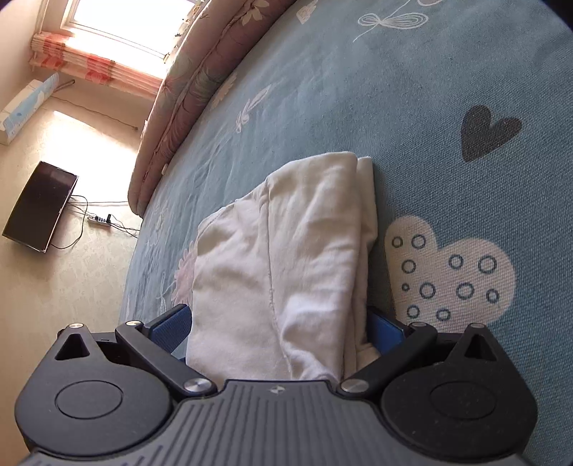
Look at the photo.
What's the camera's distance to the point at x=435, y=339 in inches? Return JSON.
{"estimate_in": 2.9}

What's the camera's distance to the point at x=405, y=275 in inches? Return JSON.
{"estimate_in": 5.3}

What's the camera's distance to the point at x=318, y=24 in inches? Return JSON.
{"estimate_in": 13.3}

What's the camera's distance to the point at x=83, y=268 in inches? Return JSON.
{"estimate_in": 64.1}

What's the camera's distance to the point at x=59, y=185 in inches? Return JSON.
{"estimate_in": 62.6}

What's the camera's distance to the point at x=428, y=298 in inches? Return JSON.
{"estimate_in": 4.8}

